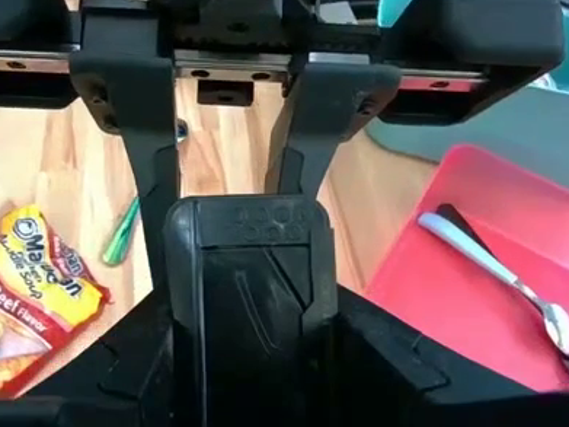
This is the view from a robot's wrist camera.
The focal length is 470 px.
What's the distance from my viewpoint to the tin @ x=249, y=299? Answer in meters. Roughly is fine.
Looks like 0.08 m.
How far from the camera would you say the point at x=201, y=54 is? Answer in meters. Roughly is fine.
About 0.15 m from the camera.
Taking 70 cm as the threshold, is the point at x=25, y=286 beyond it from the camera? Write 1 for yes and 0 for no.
0
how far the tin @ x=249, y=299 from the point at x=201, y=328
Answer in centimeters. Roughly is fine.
Just about 1 cm.
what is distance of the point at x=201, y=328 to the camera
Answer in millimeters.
Somewhere near 82 mm.
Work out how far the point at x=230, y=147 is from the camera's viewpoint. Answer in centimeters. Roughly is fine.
Approximately 47 cm.
